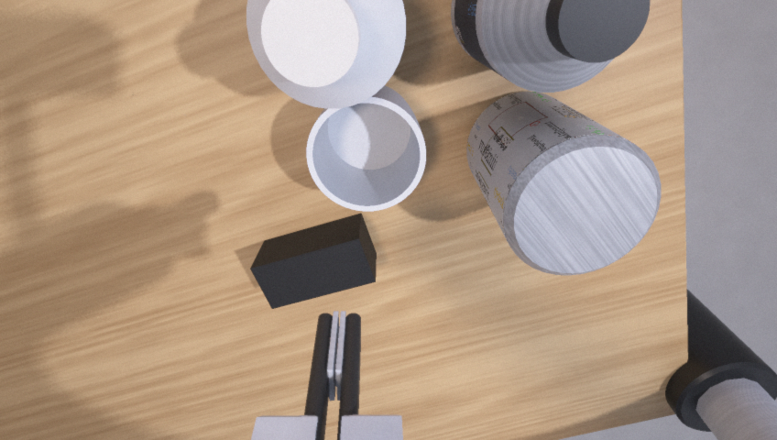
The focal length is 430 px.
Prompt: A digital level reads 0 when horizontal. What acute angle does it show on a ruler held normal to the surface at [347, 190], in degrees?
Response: 1

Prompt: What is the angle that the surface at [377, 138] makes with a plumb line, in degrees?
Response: 90

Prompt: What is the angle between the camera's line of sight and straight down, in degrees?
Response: 27

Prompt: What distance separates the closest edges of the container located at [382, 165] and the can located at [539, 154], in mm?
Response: 34

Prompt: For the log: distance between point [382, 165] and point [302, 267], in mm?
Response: 90

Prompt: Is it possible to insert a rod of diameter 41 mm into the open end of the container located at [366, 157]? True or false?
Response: True

